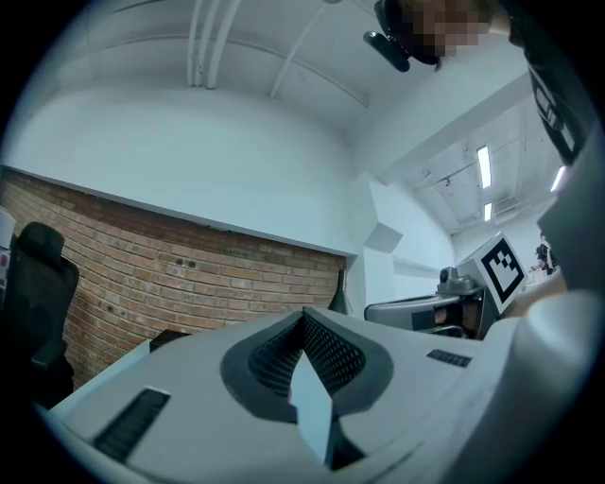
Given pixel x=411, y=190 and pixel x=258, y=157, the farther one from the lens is pixel x=411, y=190.
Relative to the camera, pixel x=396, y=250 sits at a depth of 1393 millimeters.
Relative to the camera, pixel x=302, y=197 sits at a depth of 943 millimeters.
